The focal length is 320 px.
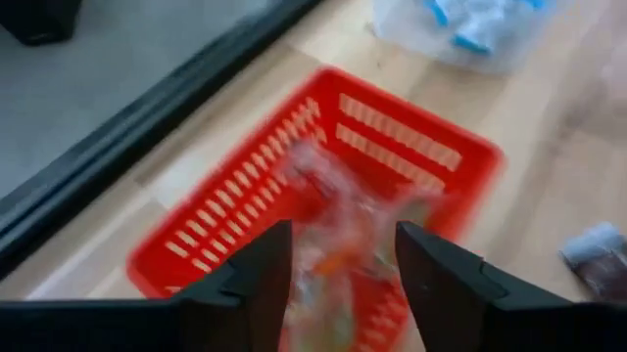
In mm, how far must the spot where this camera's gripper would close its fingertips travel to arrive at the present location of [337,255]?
72

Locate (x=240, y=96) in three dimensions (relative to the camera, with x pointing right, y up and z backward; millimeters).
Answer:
(-62, 68, -260)

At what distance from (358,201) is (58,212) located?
19.6cm

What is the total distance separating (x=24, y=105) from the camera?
1.494 m

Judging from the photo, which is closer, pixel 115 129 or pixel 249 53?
pixel 115 129

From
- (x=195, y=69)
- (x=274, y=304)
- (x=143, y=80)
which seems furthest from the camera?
(x=143, y=80)

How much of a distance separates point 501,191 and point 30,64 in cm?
223.0

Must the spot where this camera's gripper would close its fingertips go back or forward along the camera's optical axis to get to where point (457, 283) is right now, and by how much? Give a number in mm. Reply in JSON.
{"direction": "back", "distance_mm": 42}

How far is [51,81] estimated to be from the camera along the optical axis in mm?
1560

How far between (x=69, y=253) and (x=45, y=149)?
155.0 cm

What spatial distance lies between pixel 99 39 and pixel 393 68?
2.004m

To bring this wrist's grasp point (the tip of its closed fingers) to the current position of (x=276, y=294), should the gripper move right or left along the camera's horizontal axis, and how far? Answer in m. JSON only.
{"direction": "left", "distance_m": 0.020}

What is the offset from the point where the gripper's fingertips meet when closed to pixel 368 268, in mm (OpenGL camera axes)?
(18, -29, -60)

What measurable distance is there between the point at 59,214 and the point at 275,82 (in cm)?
18.1

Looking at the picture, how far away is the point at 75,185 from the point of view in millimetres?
211

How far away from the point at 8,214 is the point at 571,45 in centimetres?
43.5

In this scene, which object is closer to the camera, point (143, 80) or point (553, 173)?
point (553, 173)

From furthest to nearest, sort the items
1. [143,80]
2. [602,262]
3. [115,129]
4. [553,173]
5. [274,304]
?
[143,80] → [115,129] → [553,173] → [602,262] → [274,304]

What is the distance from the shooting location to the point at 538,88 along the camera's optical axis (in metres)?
0.240

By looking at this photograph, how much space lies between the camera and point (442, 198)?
0.172 metres

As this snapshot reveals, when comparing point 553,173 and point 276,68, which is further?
point 276,68

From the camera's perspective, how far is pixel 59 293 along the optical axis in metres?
0.193

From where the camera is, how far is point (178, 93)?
24.6 cm

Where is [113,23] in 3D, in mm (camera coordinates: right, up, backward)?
(-1133, 869, -1751)

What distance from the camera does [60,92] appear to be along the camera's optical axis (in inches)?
59.98

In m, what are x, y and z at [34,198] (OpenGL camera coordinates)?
(-0.186, -0.013, -0.207)

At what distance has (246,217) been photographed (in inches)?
7.39
